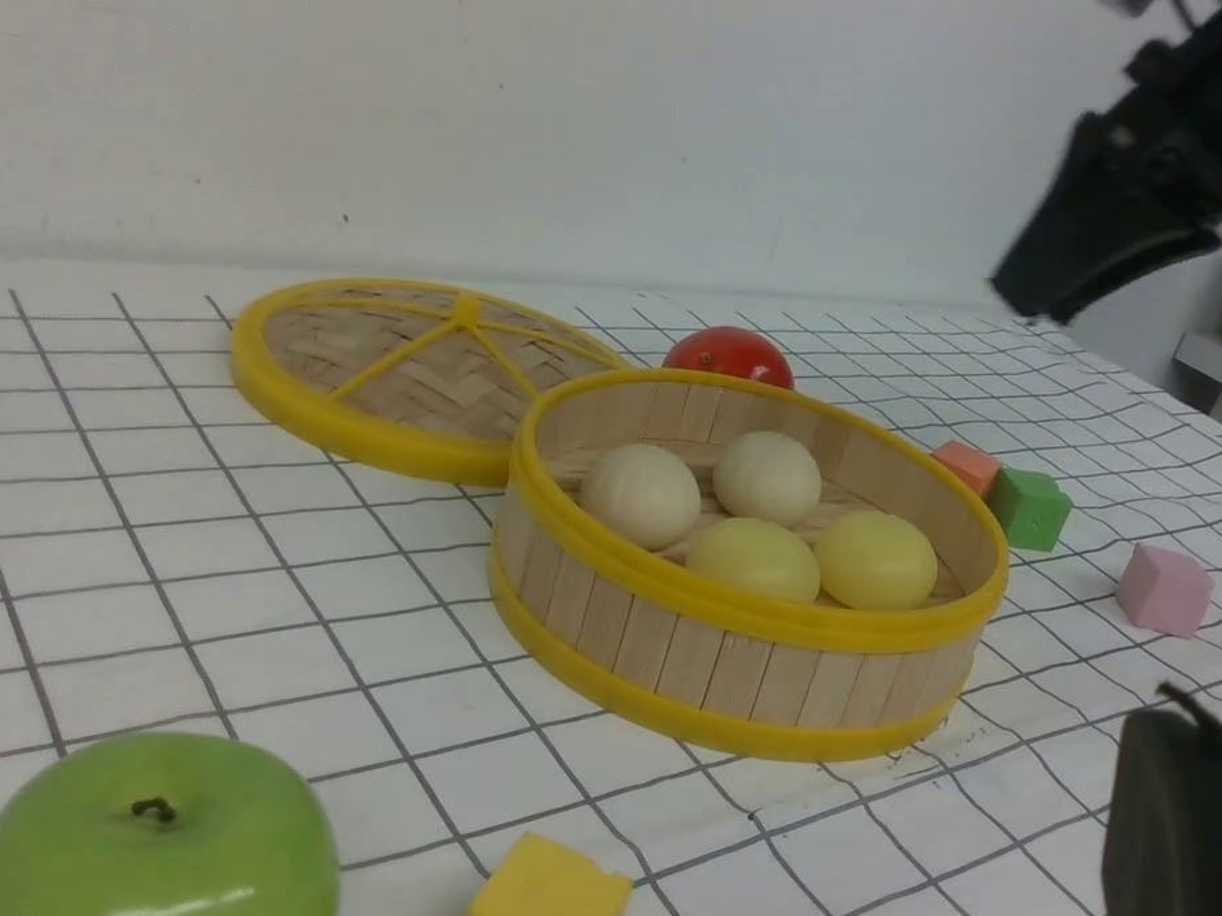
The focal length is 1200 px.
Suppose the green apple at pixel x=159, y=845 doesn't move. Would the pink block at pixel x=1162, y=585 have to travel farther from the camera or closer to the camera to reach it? closer
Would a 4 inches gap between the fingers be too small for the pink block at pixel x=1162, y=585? no
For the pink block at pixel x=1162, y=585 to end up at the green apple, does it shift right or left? left
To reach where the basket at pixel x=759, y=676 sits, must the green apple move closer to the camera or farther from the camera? farther
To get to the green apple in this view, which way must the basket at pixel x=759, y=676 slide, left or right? left
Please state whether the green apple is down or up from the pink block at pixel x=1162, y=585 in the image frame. down
